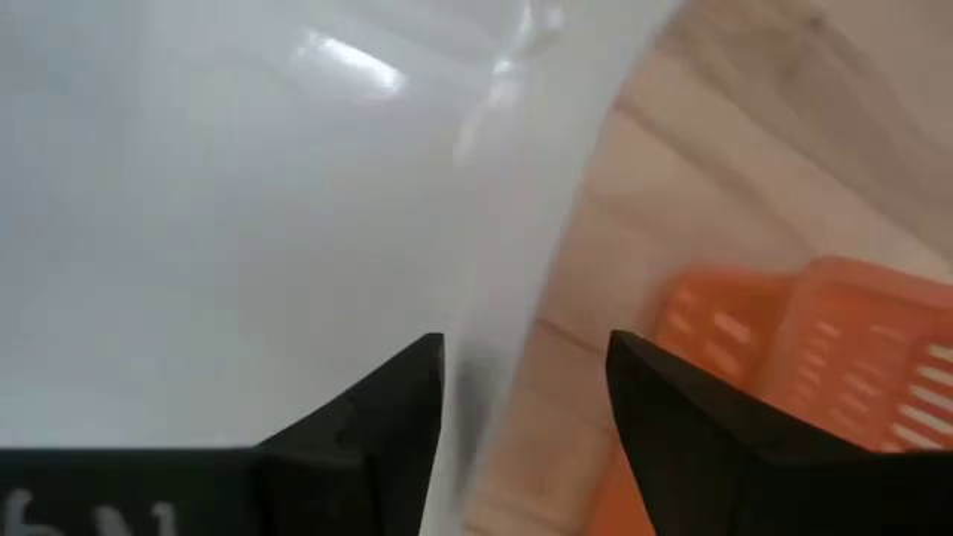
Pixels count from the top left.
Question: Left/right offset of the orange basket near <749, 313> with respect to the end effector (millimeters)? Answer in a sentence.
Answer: I need to move sideways to line up with the orange basket near <749, 313>, and the move is 70 millimeters right.

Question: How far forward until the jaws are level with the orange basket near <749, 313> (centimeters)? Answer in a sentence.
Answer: Only counting the approach direction, the orange basket near <749, 313> is forward of the fingertip plane by 3.3 centimeters.

